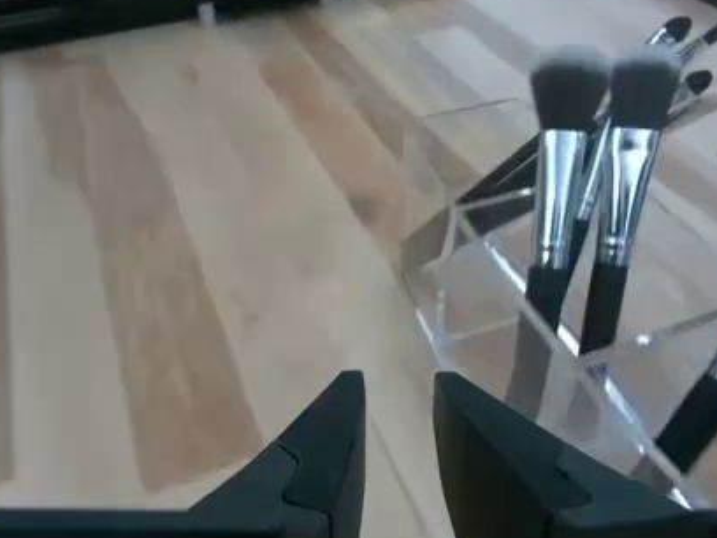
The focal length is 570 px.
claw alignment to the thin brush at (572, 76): right: 0.06 m and up: 0.06 m
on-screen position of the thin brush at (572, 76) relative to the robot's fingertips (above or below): above
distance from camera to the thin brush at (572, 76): 0.17 m
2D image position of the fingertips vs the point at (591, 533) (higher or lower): higher
